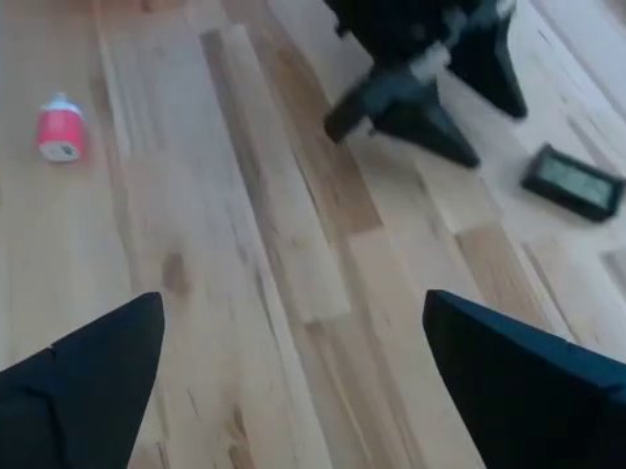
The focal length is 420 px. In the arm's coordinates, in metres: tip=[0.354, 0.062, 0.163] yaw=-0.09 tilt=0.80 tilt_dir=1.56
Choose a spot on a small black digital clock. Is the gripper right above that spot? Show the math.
Small black digital clock: at (574, 184)
Where the gripper would land: (302, 381)
Error right in the picture ≈ 0.203 m
Error up in the picture ≈ 0.134 m
Picture right, in the arm's axes = (cos(yaw), sin(yaw)) = (cos(-0.09), sin(-0.09)) = (0.996, -0.090)
Picture up, in the arm's axes = (-sin(yaw), cos(yaw)) = (0.090, 0.996)
Move = error right * picture right + error up * picture up = 0.203 * (0.996, -0.090) + 0.134 * (0.090, 0.996) = (0.214, 0.115) m
Target = tip + move = (0.354, 0.062) + (0.214, 0.115) = (0.568, 0.177) m
Length of the move = sqrt(0.214^2 + 0.115^2) = 0.243 m
Lined up (within 0.02 m)? 0.243 >= 0.02, so no
